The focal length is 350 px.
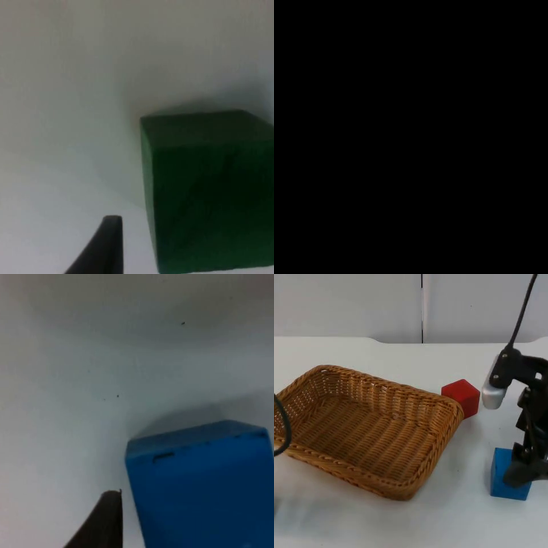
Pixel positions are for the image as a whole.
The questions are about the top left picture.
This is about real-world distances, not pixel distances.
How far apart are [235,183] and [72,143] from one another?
0.080 metres

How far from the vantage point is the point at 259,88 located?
16.5 cm

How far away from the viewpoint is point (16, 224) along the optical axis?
0.569 ft

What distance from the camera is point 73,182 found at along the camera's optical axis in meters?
0.170

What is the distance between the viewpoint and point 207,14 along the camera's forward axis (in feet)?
0.516

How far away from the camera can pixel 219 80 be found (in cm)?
16.3

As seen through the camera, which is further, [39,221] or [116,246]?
[39,221]

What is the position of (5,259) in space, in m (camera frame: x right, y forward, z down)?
(-0.067, 0.177, 0.062)

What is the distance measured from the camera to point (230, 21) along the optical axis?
15.8 cm

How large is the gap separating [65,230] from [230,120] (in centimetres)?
9.6

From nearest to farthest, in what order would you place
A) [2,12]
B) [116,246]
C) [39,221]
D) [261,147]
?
[116,246] → [261,147] → [2,12] → [39,221]

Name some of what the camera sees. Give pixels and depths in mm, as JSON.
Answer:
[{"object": "green cube", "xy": [216, 191], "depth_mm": 122}]

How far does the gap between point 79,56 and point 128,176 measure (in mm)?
61

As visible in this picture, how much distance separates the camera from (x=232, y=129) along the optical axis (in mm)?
136

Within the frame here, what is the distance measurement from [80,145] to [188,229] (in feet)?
0.223

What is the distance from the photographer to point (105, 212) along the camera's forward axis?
17.4cm

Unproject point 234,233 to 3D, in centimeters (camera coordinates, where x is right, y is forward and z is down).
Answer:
(3.5, 12.5, 3.4)
